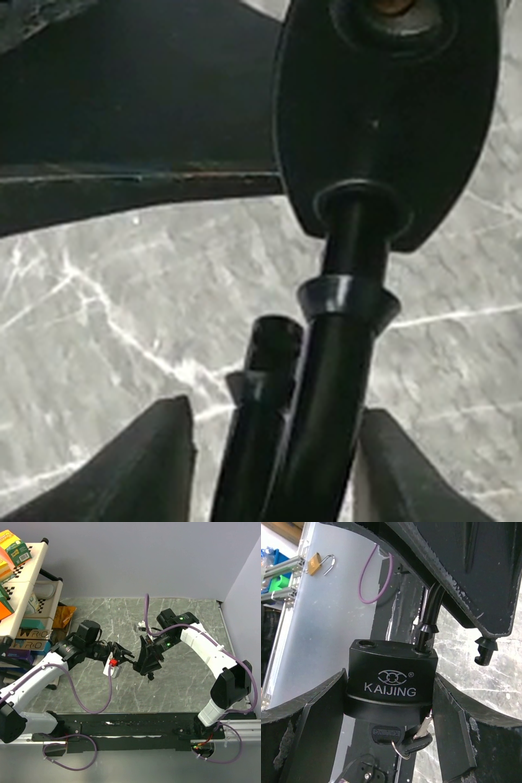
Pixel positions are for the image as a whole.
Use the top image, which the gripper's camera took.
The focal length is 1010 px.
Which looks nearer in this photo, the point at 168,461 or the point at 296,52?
the point at 296,52

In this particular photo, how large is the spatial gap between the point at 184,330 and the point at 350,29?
45.5 centimetres

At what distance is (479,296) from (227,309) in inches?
6.33

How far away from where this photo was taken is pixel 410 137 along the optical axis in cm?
12.0

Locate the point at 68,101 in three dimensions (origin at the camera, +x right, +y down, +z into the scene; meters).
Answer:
(-0.029, -0.024, 0.157)

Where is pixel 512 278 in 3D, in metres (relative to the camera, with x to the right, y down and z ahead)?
(0.102, 0.008, 0.402)

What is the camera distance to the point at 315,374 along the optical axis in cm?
12.0

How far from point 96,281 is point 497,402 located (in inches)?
11.93

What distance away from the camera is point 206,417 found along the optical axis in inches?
21.10

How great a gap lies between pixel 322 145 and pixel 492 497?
308 millimetres

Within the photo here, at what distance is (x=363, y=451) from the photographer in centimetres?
13.2

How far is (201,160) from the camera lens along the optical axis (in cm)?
15.4

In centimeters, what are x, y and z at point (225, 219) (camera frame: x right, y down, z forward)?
(-1.8, -2.1, 54.1)

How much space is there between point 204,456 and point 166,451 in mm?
410

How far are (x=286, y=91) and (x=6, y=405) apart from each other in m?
0.615

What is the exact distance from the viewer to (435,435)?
0.422 metres

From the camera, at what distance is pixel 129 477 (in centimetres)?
11.2

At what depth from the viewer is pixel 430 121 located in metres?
0.119

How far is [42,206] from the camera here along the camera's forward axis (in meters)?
0.154
